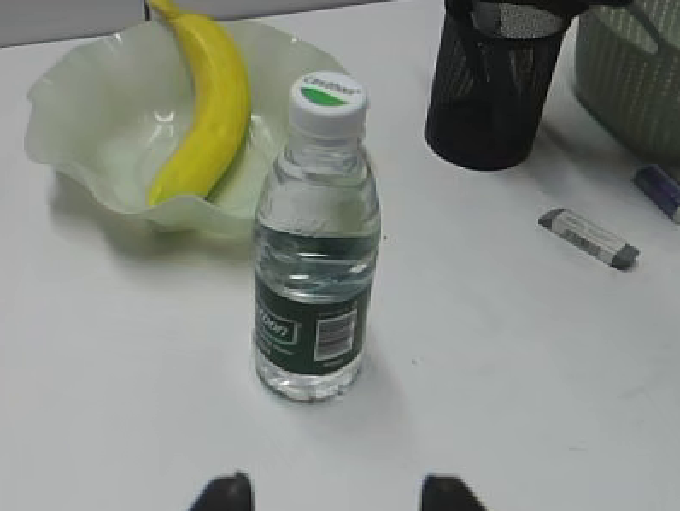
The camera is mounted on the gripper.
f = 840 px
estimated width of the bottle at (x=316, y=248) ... 5.6 centimeters
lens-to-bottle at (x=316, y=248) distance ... 36.2 centimeters
